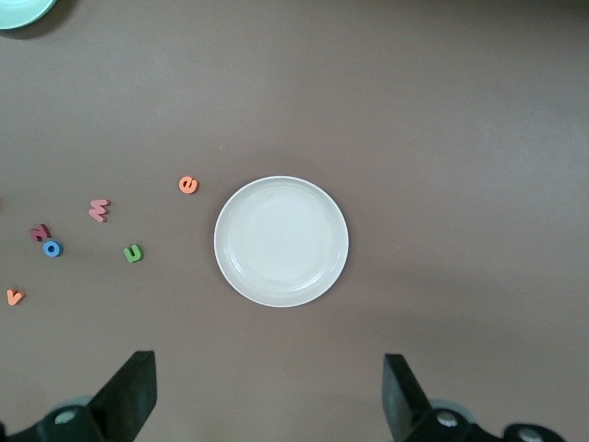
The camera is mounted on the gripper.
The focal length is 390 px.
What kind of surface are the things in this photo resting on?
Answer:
They are resting on a plain, smooth grey-brown surface.
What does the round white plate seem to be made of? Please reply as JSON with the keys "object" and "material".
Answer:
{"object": "round white plate", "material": "smooth ceramic or plastic"}
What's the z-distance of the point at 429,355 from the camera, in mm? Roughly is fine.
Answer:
619
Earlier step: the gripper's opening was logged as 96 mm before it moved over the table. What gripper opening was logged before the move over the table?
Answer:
The gripper opening was logged as 96 mm.
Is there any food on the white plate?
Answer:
No, it's empty.
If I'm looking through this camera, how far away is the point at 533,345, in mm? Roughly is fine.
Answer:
611
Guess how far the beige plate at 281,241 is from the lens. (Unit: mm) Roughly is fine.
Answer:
591
